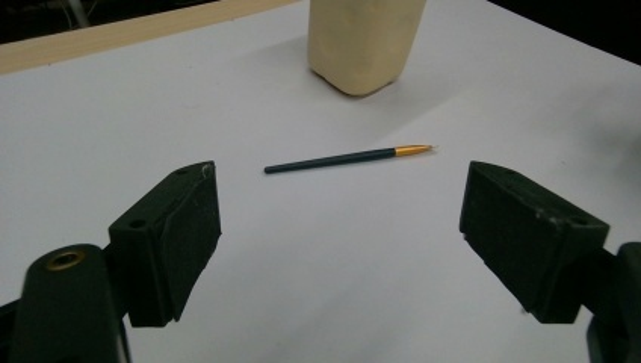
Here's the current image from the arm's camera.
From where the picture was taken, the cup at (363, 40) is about two hundred seventy-three millimetres away.
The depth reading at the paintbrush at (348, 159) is two hundred sixty-five millimetres.
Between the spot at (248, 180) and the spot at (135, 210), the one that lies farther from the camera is the spot at (248, 180).
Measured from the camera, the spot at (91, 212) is two hundred thirteen millimetres away.
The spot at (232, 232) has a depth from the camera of two hundred sixteen millimetres.
